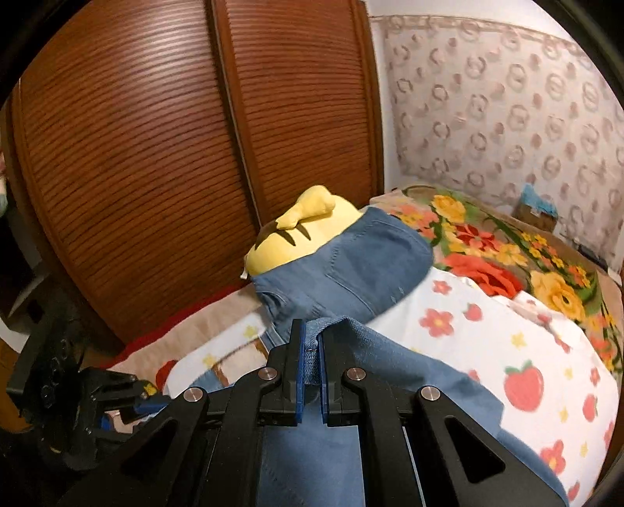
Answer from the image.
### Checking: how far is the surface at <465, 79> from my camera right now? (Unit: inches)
51.8 inches.

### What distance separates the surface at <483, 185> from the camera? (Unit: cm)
Looks like 180.0 centimetres.

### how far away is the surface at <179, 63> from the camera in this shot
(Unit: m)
Roughly 0.511 metres.

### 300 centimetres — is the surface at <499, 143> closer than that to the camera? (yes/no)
Yes

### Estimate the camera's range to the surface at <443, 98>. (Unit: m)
Roughly 1.609 metres from the viewpoint.

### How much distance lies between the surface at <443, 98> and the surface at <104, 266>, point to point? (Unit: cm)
It's about 253.5 centimetres.

